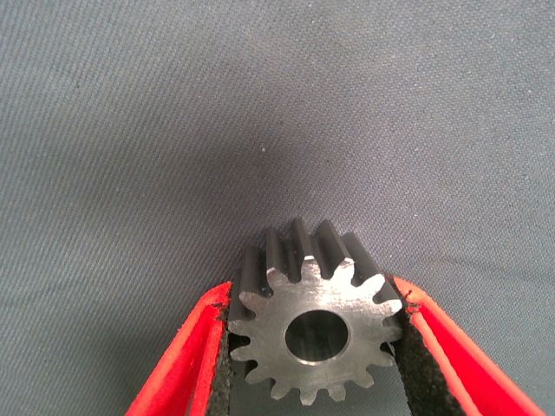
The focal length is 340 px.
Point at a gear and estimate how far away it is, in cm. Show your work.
Pixel: (299, 347)
Opposite edges: (231, 308), (393, 317)
Size in pixels = sqrt((393 - 231)^2 + (317 - 308)^2) = 162 px
True size ≈ 3.9 cm
Distance from the camera = focal length * true size / size in pixels = 340 * 3.9 / 162 = 8.2 cm
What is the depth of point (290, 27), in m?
0.079
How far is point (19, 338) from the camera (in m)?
0.102
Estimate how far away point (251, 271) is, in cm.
8.0
